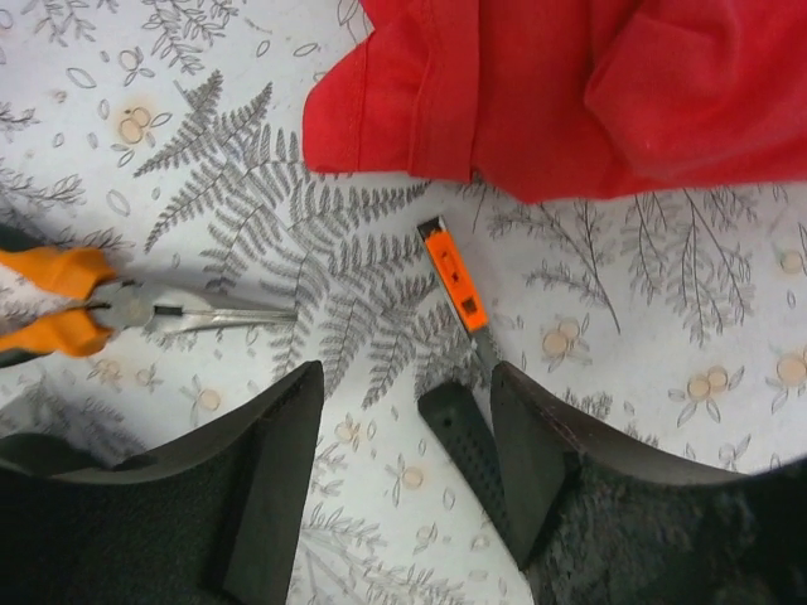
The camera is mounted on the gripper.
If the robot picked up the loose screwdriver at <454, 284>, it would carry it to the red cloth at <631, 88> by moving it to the right in the frame.
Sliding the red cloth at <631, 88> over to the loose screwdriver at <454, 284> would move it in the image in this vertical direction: down.
